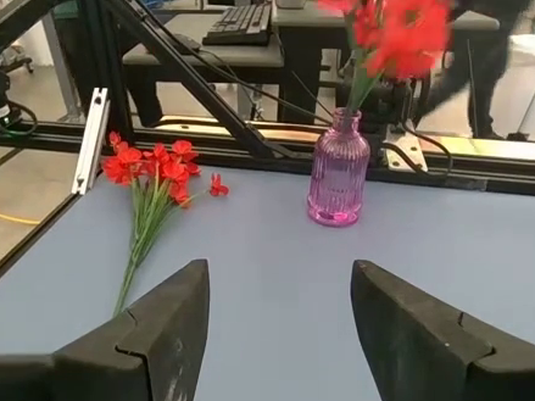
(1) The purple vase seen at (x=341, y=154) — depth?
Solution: 41.8 centimeters, roughly.
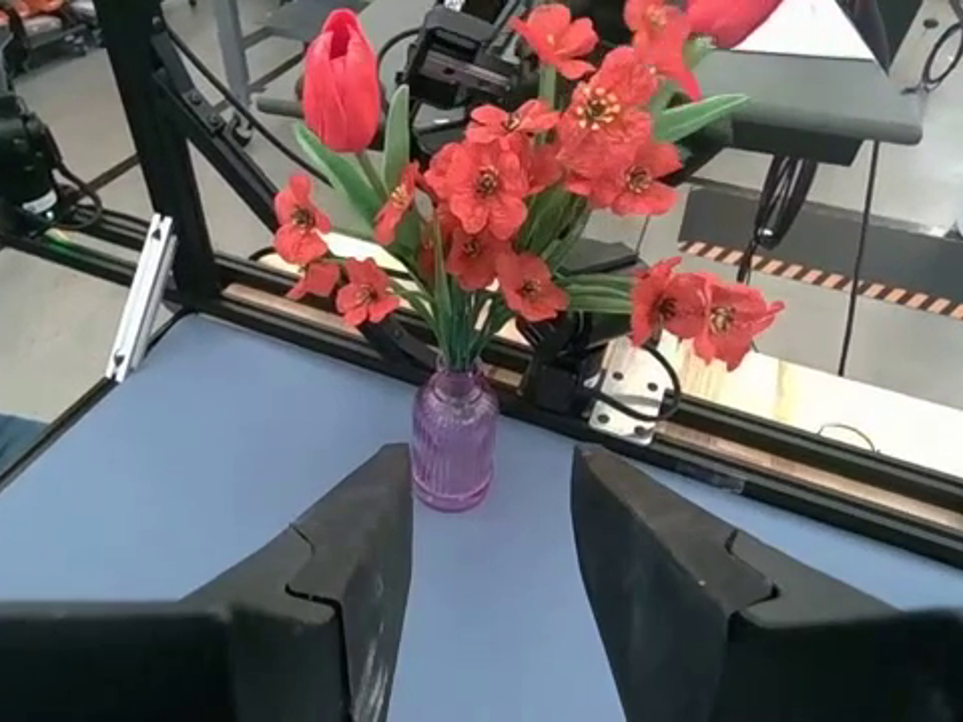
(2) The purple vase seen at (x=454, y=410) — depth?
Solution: 42.6 centimeters, roughly.
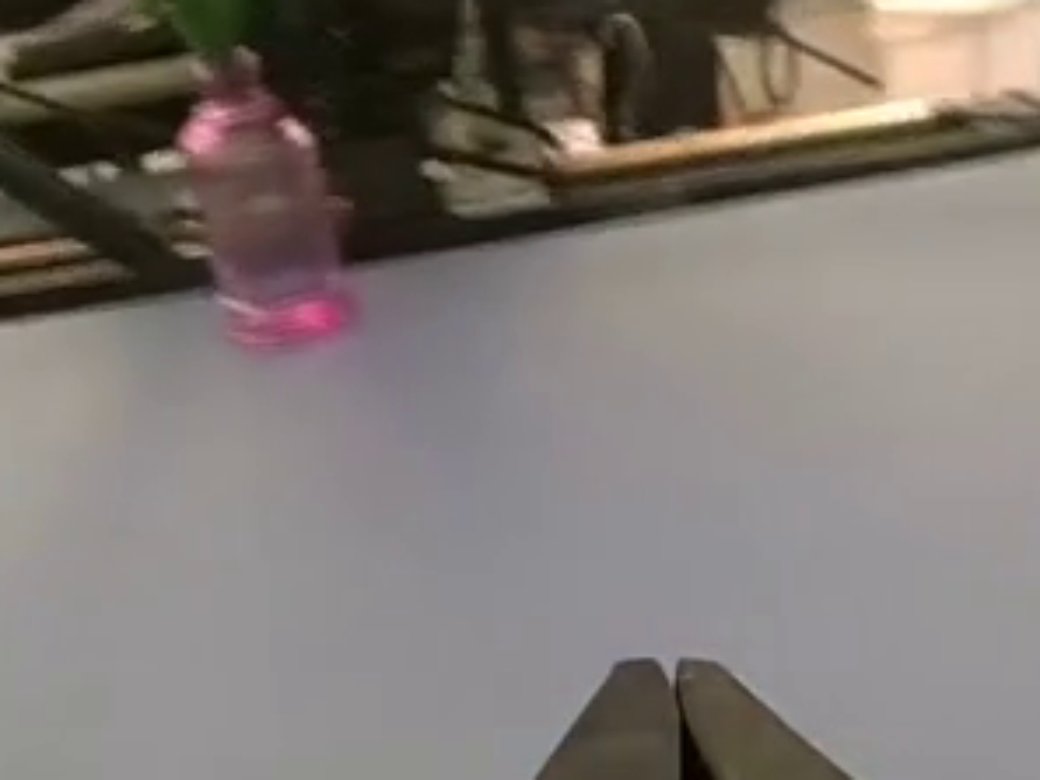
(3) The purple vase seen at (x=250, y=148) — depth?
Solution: 49.9 centimeters, roughly.
